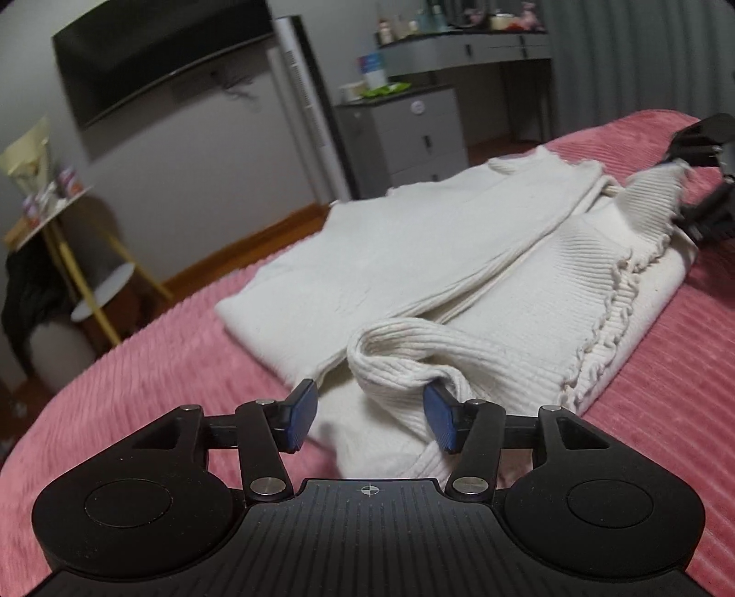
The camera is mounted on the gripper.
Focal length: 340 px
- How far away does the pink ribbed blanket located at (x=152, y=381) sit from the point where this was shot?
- Close to 10 inches.
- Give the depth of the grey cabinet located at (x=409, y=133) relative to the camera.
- Its depth is about 49 inches.
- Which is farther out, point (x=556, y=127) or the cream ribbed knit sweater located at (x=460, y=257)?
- I'd go with point (x=556, y=127).
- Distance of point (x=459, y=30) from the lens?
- Looks like 43 inches.
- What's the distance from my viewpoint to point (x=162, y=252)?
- I'd estimate 58 inches.
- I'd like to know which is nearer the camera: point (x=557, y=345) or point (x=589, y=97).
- Pretty sure it's point (x=557, y=345).
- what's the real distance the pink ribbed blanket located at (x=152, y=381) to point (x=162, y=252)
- That's roughly 59 inches.
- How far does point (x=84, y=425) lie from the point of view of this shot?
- Estimated at 9 inches.
